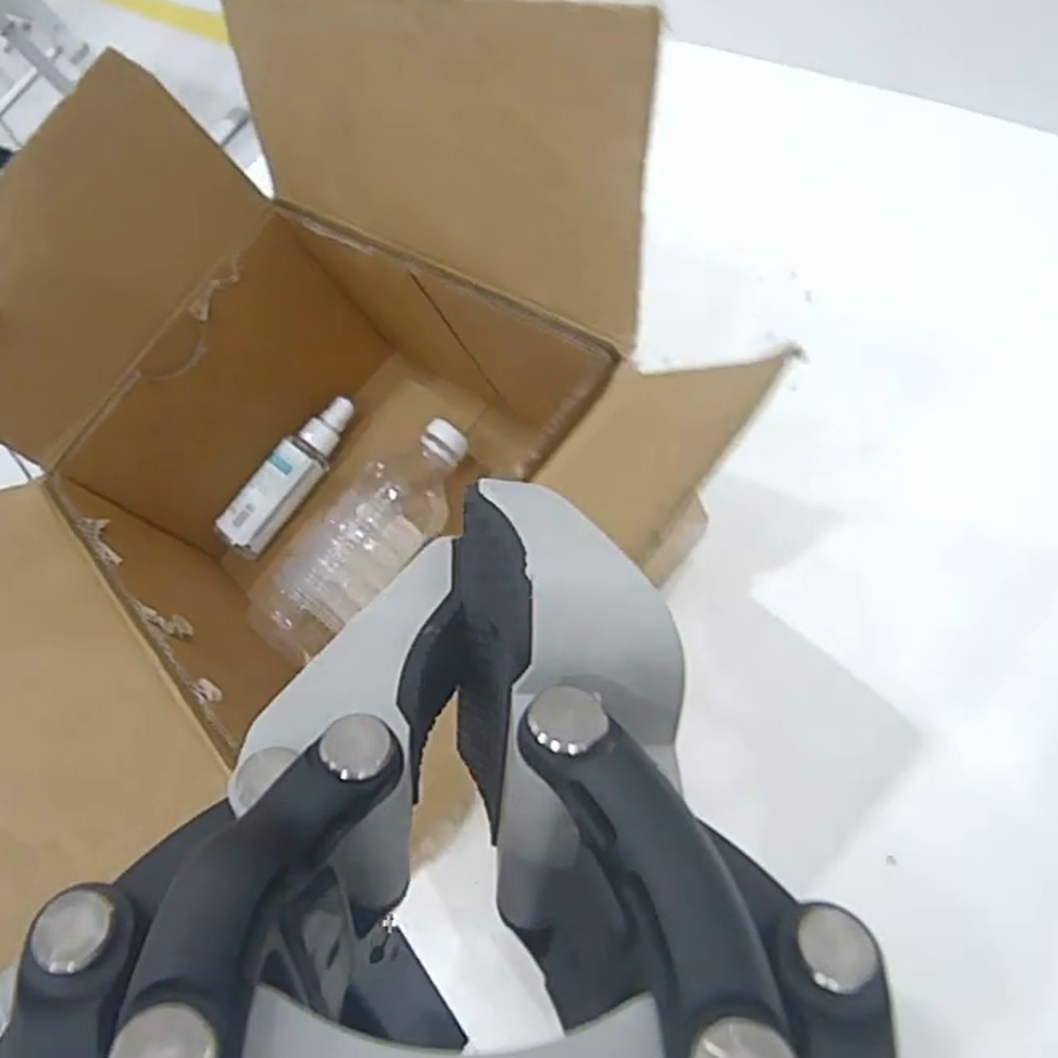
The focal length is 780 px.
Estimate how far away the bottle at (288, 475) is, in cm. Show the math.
Physical span: about 13.7 cm
Edge pixels: (231, 545), (350, 400)
Span in pixels = sqrt((350 - 231)^2 + (545 - 400)^2) = 188 px
Depth = focal length * physical span / span in pixels = 780 * 13.7 / 188 = 56.8 cm
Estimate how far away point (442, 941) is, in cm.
42.0
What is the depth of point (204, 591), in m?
0.508
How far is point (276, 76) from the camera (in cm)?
40.6
